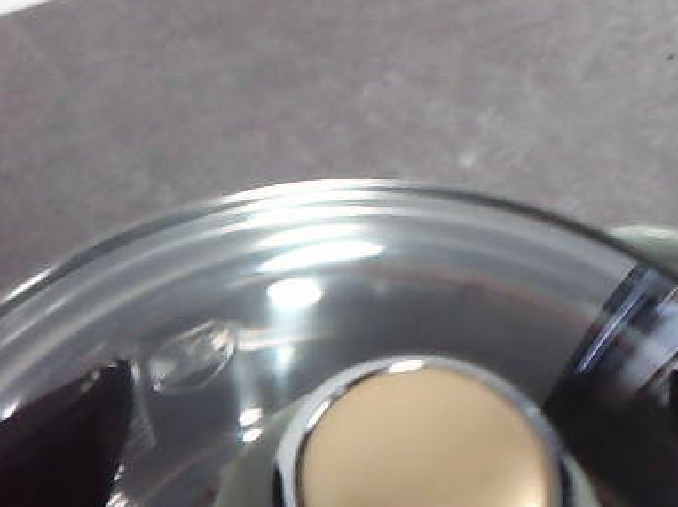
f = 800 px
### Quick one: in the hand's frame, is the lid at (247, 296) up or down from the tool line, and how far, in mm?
30 millimetres down

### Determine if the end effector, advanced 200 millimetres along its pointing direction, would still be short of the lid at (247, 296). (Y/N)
N

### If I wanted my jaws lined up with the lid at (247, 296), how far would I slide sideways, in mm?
45 millimetres left

